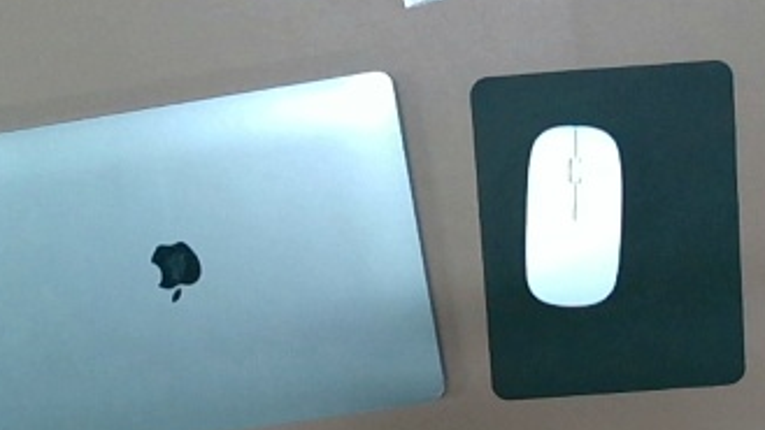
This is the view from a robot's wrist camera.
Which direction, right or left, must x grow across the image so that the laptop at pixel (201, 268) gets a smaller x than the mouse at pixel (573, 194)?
right

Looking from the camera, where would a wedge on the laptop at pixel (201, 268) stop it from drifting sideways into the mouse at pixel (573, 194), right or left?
right

